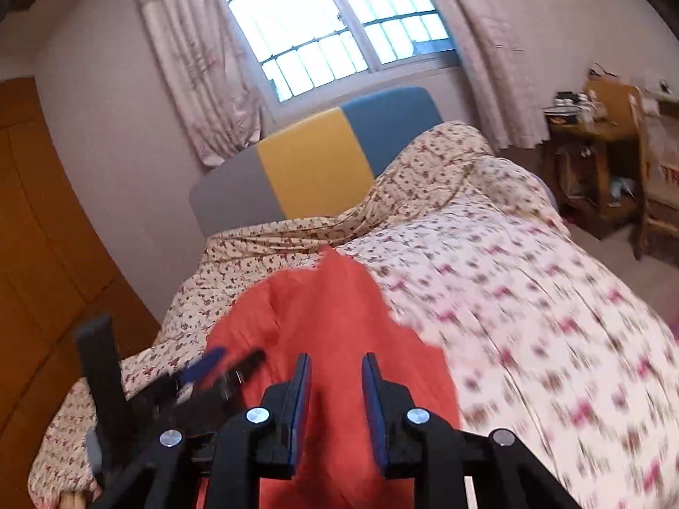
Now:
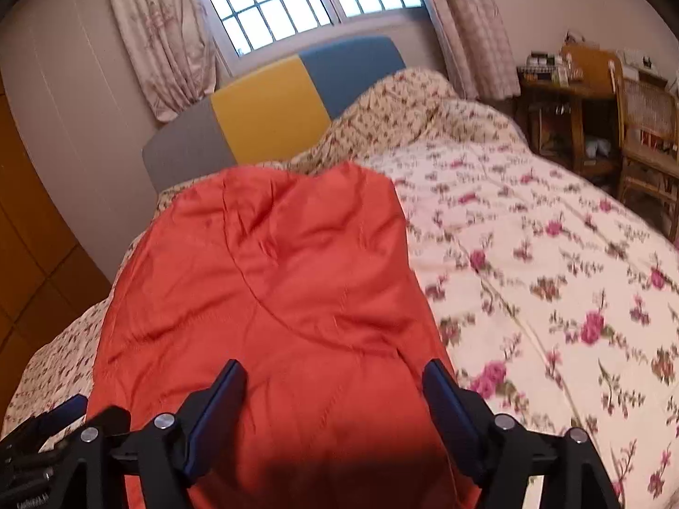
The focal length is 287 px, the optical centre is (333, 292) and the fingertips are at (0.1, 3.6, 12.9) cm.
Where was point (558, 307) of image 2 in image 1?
[559, 397]
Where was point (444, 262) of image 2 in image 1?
[482, 359]
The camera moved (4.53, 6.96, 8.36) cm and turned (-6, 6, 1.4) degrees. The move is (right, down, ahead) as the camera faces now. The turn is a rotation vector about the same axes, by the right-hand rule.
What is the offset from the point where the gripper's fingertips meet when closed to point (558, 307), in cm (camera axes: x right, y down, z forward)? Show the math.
Same point in image 1: (559, 397)
Lens distortion: too large to triangulate
Depth ≈ 16.7 cm
Right of the camera ≈ 17.1 cm
Down from the camera ≈ 1.2 cm
Offset = (right, down, depth) - fingertips = (17.1, 1.2, 16.7) - (0.1, 3.6, 12.9) = (17.0, -2.4, 3.8) cm
Would closing now pinch that exact spot? no
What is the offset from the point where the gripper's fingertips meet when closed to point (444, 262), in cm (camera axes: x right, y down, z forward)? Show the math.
Same point in image 1: (482, 359)
Lens distortion: too large to triangulate
Depth ≈ 25.3 cm
Right of the camera ≈ 10.4 cm
Down from the camera ≈ -2.8 cm
Offset = (right, down, depth) - fingertips = (10.4, -2.8, 25.3) - (0.1, 3.6, 12.9) = (10.3, -6.4, 12.4) cm
Would closing now pinch that exact spot? no
